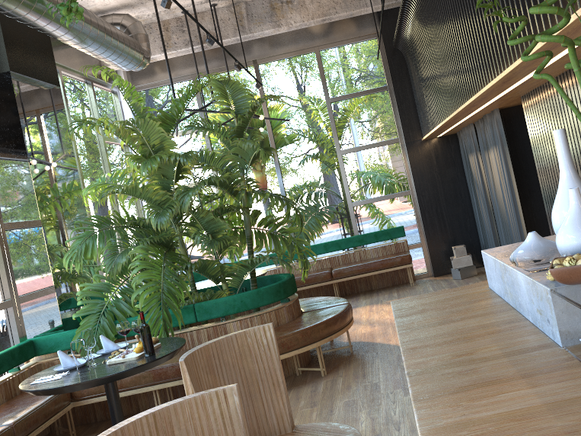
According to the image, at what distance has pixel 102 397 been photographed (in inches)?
227

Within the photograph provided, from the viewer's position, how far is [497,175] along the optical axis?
7223 mm

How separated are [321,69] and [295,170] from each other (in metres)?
1.59

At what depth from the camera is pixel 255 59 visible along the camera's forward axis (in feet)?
33.7

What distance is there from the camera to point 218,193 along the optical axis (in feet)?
22.2

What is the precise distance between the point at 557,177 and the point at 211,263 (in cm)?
327

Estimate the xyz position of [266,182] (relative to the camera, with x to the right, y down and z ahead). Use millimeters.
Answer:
(-358, -548, 10432)

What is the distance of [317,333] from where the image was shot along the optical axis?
591 cm

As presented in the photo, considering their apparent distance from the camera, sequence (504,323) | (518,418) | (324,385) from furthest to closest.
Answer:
(324,385)
(504,323)
(518,418)

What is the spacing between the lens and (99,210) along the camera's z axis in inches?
350

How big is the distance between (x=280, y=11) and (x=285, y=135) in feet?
6.23

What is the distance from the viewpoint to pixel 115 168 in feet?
32.0

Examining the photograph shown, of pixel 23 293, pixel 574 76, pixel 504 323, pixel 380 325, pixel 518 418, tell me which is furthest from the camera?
pixel 380 325

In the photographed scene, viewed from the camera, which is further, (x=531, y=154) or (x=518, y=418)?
(x=531, y=154)

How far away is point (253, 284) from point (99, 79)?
4337 millimetres

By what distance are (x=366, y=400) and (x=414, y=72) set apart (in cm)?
543

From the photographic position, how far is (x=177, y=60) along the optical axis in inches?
409

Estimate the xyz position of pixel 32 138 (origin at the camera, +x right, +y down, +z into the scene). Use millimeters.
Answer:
(-2421, -755, 6529)

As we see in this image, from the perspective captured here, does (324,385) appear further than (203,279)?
No

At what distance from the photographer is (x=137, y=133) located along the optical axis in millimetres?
6737

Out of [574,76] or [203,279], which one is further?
[203,279]

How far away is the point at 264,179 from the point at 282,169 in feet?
1.05

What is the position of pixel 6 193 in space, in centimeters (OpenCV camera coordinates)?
(-259, -23, 641)
